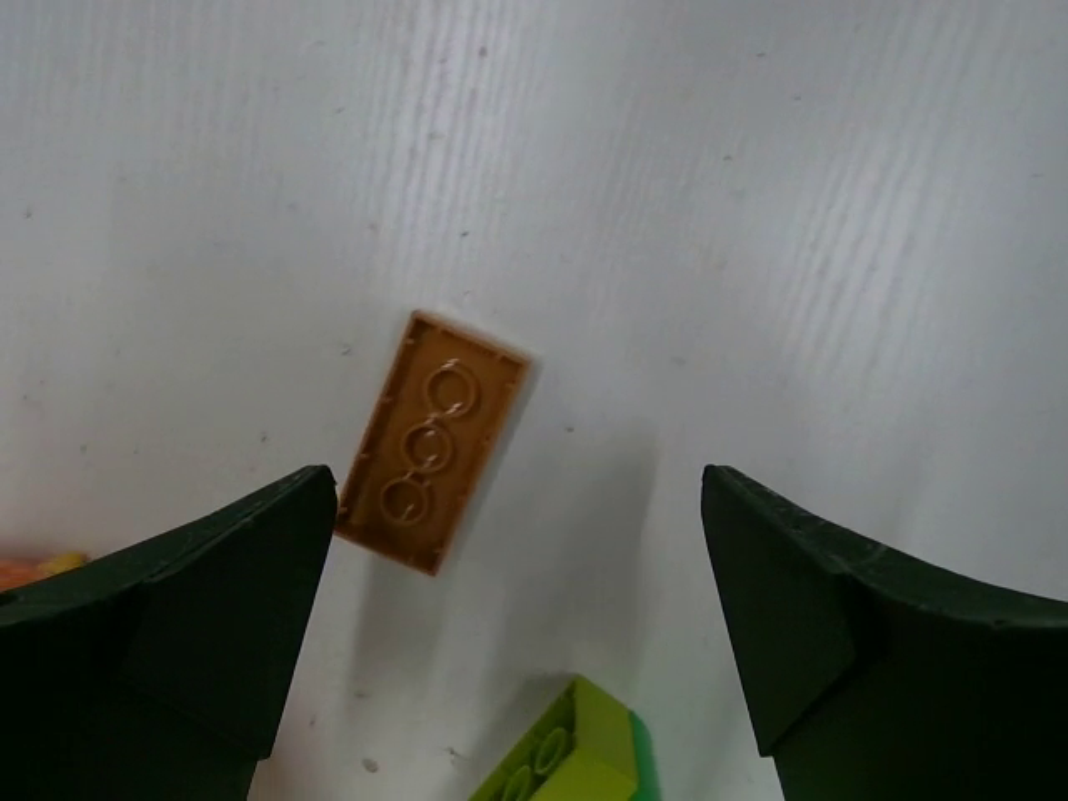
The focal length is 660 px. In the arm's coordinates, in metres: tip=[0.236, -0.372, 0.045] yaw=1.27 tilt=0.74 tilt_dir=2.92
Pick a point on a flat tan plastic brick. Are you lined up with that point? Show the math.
Flat tan plastic brick: pixel (431, 441)
Going straight down, the gripper lands at: (524, 453)
Offset right in the image ≈ -0.024 m
Offset up in the image ≈ 0.004 m
Image right, in the arm's axes = (cos(yaw), sin(yaw)) = (cos(1.27), sin(1.27)) = (0.296, 0.955)
Image up, in the arm's axes = (-sin(yaw), cos(yaw)) = (-0.955, 0.296)
Move = offset right × image right + offset up × image up = -0.024 × (0.296, 0.955) + 0.004 × (-0.955, 0.296) = (-0.011, -0.022) m
New position = tip + move = (0.236, -0.372) + (-0.011, -0.022) = (0.225, -0.394) m
Length of the move = √((-0.011)² + (-0.022)²) = 0.025 m
Lined up (within 0.02 m)? 0.025 ≥ 0.02, so no
